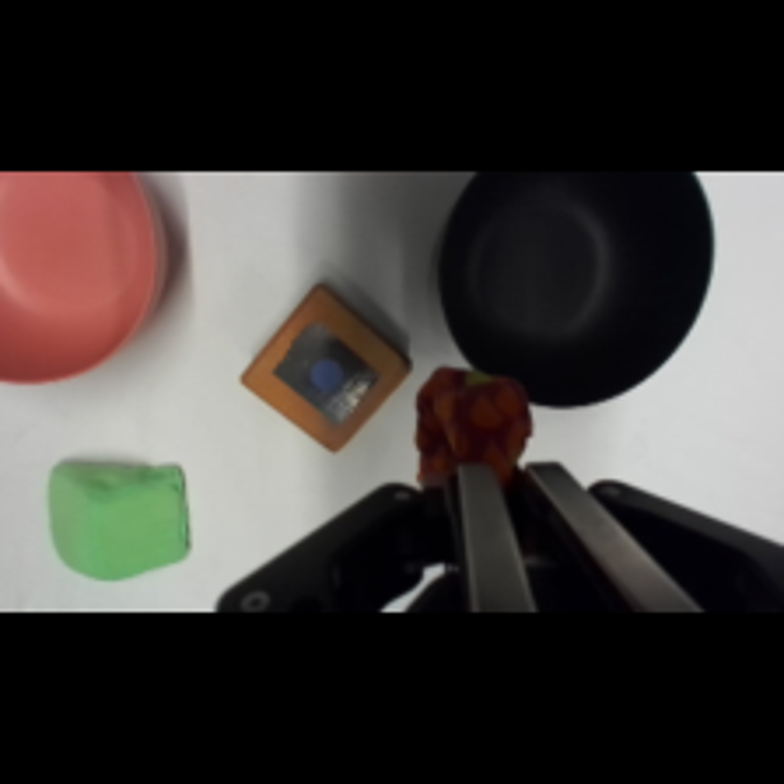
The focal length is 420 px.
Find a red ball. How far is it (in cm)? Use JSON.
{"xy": [470, 421], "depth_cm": 12.8}
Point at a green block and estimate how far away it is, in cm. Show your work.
Position in the image: (120, 516)
Edge pixels: (117, 463), (117, 579)
Size in pixels = 579 - 463 = 116 px
True size ≈ 9.0 cm
Depth = focal length * true size / size in pixels = 420 * 9.0 / 116 = 32.6 cm
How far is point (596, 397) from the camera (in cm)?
29.5
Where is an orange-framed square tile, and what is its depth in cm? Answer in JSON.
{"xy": [327, 369], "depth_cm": 29.6}
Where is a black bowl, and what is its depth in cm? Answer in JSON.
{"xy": [579, 281], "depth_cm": 32.5}
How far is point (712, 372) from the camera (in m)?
0.353
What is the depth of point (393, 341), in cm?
33.1
